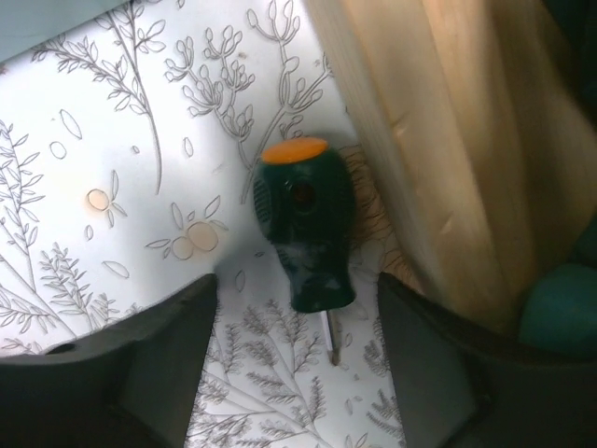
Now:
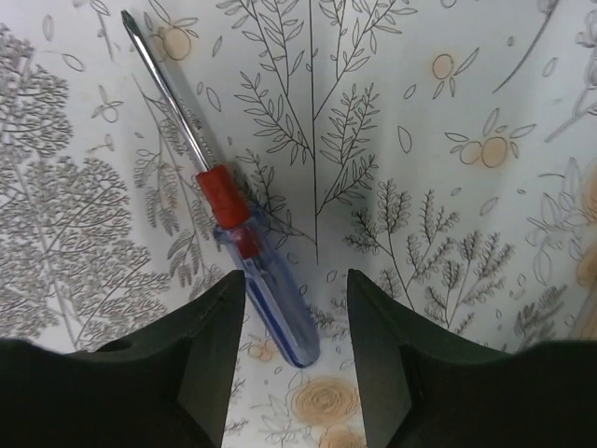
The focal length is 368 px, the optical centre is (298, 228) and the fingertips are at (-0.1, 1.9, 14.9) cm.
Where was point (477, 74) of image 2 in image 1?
[130, 188]
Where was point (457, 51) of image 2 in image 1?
[99, 182]
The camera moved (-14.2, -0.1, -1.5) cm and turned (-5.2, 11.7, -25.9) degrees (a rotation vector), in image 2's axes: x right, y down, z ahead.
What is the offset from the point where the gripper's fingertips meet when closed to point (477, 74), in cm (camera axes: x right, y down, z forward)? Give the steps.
Same point in image 1: (130, 188)
Lens distortion: small
Without the rotation = (130, 188) rotated by (5.2, -11.7, 25.9) degrees = (75, 50)
Disparity in x = 75 - 477 = -402 px
Pixels from centre = 75 - 298 = -223 px
Depth = (focal length * move right - pixels from centre * move ahead) / disparity = (368 * (-14.2) - (-223) * (-1.5)) / (-402) = (-5225.6 - 334.5) / (-402) = -5560.1 / (-402) = 13.8 cm
Right of the camera = (x - centre x) * depth / focal length = (477 - 298) * 13.8 / 368 = 6.7 cm
Down from the camera = (y - centre y) * depth / focal length = (74 - 228) * 13.8 / 368 = -5.8 cm
From the fingertips = (right, down, depth) - fingertips = (6.7, -5.8, 13.8) - (-0.1, 1.9, 14.9) = (6.8, -7.7, -1.1) cm
Is that point where the fingertips would close? no
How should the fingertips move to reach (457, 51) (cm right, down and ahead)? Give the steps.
Same point in image 1: (99, 182)
Lens distortion: small
Without the rotation = (99, 182) rotated by (5.2, -11.7, 25.9) degrees = (41, 24)
Disparity in x = 41 - 457 = -416 px
Pixels from centre = 41 - 298 = -257 px
Depth = (focal length * move right - pixels from centre * move ahead) / disparity = (368 * (-14.2) - (-257) * (-1.5)) / (-416) = (-5225.6 - 385.5) / (-416) = -5611.1 / (-416) = 13.5 cm
Right of the camera = (x - centre x) * depth / focal length = (457 - 298) * 13.5 / 368 = 5.8 cm
Down from the camera = (y - centre y) * depth / focal length = (51 - 228) * 13.5 / 368 = -6.5 cm
From the fingertips = (right, down, depth) - fingertips = (5.8, -6.5, 13.5) - (-0.1, 1.9, 14.9) = (5.9, -8.4, -1.4) cm
Is that point where the fingertips would close? no
